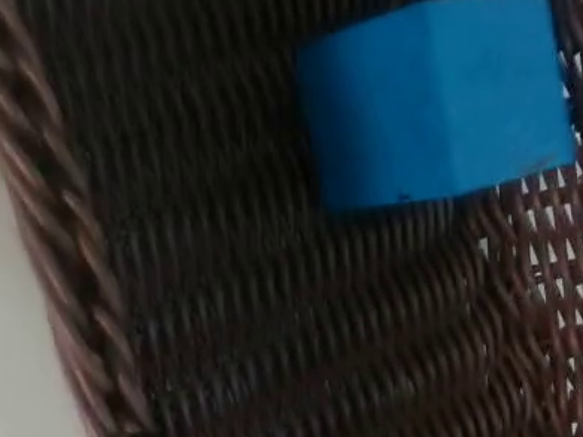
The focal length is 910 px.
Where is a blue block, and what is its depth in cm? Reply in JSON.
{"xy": [430, 102], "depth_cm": 22.9}
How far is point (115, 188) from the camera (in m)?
0.250
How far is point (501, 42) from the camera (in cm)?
24.2
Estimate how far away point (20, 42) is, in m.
0.184
